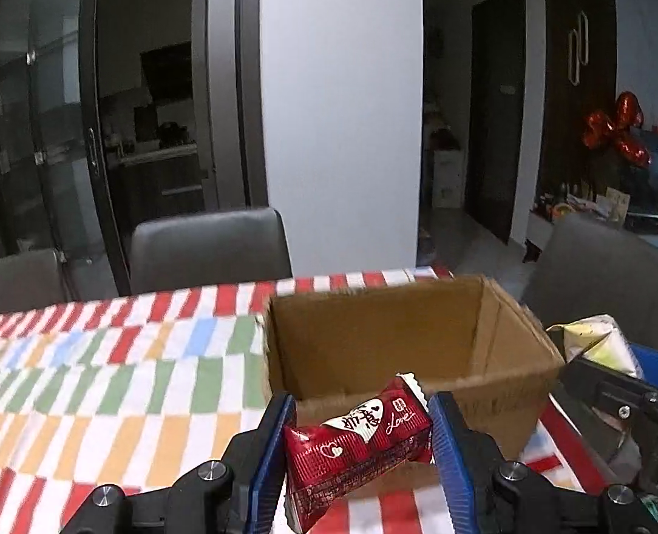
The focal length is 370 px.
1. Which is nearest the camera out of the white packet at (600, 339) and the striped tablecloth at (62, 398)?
the white packet
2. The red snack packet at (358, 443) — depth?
0.10 m
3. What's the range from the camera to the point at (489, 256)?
2.54 m
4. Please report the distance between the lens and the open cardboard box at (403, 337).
0.39 m
